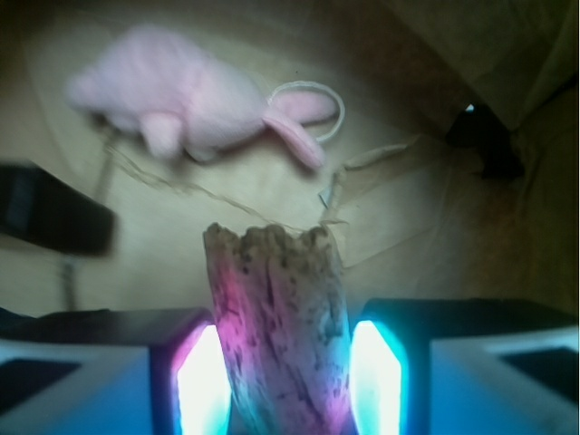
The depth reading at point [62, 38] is 130 millimeters.
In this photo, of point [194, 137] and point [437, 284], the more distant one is point [437, 284].
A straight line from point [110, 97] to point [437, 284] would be 159 millimeters long.
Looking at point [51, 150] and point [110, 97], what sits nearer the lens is point [110, 97].
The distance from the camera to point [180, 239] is 138 millimeters.
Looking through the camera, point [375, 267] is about 141 millimeters away.
